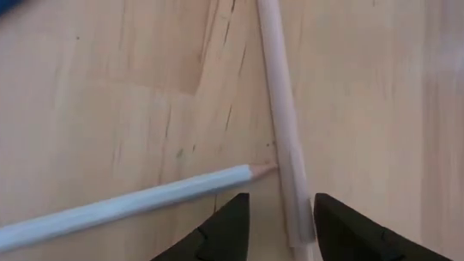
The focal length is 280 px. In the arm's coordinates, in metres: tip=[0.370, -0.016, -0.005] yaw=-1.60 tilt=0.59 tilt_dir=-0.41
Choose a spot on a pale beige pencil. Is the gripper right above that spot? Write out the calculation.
Pale beige pencil: at (282, 147)
Where the gripper would land: (284, 203)
Gap right in the picture ≈ -0.001 m
Gap up in the picture ≈ 0.023 m
Picture right, in the arm's axes = (cos(yaw), sin(yaw)) = (cos(-1.60), sin(-1.60)) = (-0.029, -1.000)
Picture up, in the arm's axes = (-sin(yaw), cos(yaw)) = (1.000, -0.029)
Move = gap right * picture right + gap up * picture up = -0.001 * (-0.029, -1.000) + 0.023 * (1.000, -0.029) = (0.023, 0.000) m
New position = tip + move = (0.370, -0.016) + (0.023, 0.000) = (0.393, -0.016) m
Length of the move = sqrt(0.023^2 + 0.000^2) = 0.023 m
Lined up (within 0.02 m)? 0.023 >= 0.02, so no
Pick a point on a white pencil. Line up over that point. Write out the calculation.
White pencil: at (116, 210)
Where the gripper would land: (284, 203)
Gap right in the picture ≈ -0.061 m
Gap up in the picture ≈ -0.003 m
Picture right, in the arm's axes = (cos(yaw), sin(yaw)) = (cos(-1.60), sin(-1.60)) = (-0.029, -1.000)
Picture up, in the arm's axes = (-sin(yaw), cos(yaw)) = (1.000, -0.029)
Move = gap right * picture right + gap up * picture up = -0.061 * (-0.029, -1.000) + (-0.003) * (1.000, -0.029) = (-0.001, 0.061) m
New position = tip + move = (0.370, -0.016) + (-0.001, 0.061) = (0.369, 0.045) m
Length of the move = sqrt((-0.001)^2 + 0.061^2) = 0.061 m
Lined up to begin with (within 0.02 m)? 0.061 >= 0.02, so no
